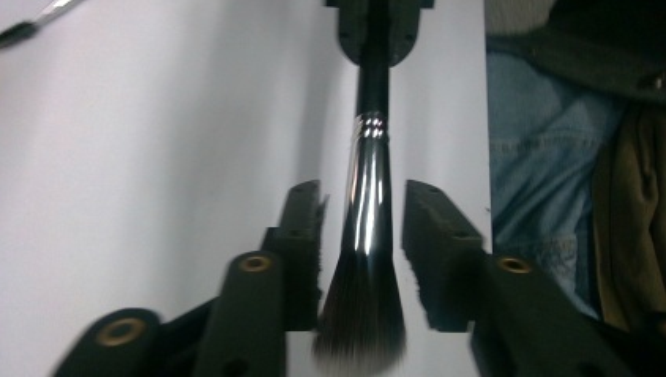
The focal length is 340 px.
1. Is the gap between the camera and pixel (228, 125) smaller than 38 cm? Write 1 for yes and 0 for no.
1
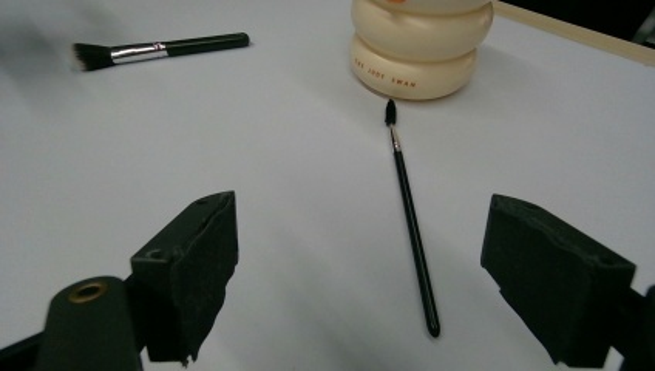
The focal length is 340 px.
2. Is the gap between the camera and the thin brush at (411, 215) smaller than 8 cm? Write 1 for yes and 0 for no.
0
